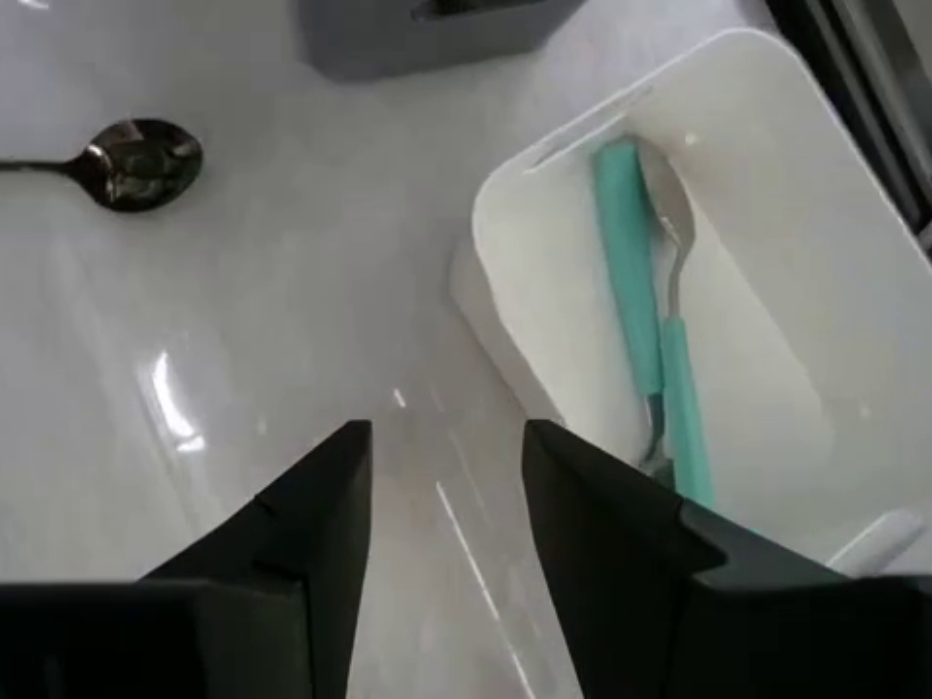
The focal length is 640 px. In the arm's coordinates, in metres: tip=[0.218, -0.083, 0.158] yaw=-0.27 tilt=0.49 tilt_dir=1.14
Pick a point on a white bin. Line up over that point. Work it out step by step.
White bin: at (756, 332)
Where the gripper would land: (395, 436)
Error right in the picture ≈ 0.170 m
Error up in the picture ≈ 0.049 m
Picture right, in the arm's axes = (cos(yaw), sin(yaw)) = (cos(-0.27), sin(-0.27)) = (0.964, -0.267)
Picture up, in the arm's axes = (-sin(yaw), cos(yaw)) = (0.267, 0.964)
Move = error right · picture right + error up · picture up = 0.170 · (0.964, -0.267) + 0.049 · (0.267, 0.964) = (0.177, 0.002) m
Goal = tip + move = (0.218, -0.083) + (0.177, 0.002) = (0.395, -0.081) m
Distance to move = √(0.177² + 0.002²) = 0.177 m
Lined up before the move (within 0.02 m)? 0.177 ≥ 0.02, so no
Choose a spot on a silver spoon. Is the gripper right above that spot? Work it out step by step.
Silver spoon: at (682, 232)
Where the gripper would land: (395, 436)
Error right in the picture ≈ 0.122 m
Error up in the picture ≈ 0.089 m
Picture right, in the arm's axes = (cos(yaw), sin(yaw)) = (cos(-0.27), sin(-0.27)) = (0.964, -0.267)
Picture up, in the arm's axes = (-sin(yaw), cos(yaw)) = (0.267, 0.964)
Move = error right · picture right + error up · picture up = 0.122 · (0.964, -0.267) + 0.089 · (0.267, 0.964) = (0.141, 0.053) m
Goal = tip + move = (0.218, -0.083) + (0.141, 0.053) = (0.359, -0.030) m
Distance to move = √(0.141² + 0.053²) = 0.151 m
Lined up (within 0.02 m)? 0.151 ≥ 0.02, so no
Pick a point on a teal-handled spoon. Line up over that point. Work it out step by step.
Teal-handled spoon: at (641, 292)
Where the gripper would land: (395, 436)
Error right in the picture ≈ 0.107 m
Error up in the picture ≈ 0.064 m
Picture right, in the arm's axes = (cos(yaw), sin(yaw)) = (cos(-0.27), sin(-0.27)) = (0.964, -0.267)
Picture up, in the arm's axes = (-sin(yaw), cos(yaw)) = (0.267, 0.964)
Move = error right · picture right + error up · picture up = 0.107 · (0.964, -0.267) + 0.064 · (0.267, 0.964) = (0.120, 0.033) m
Goal = tip + move = (0.218, -0.083) + (0.120, 0.033) = (0.338, -0.050) m
Distance to move = √(0.120² + 0.033²) = 0.124 m
Lined up before the move (within 0.02 m)? 0.124 ≥ 0.02, so no
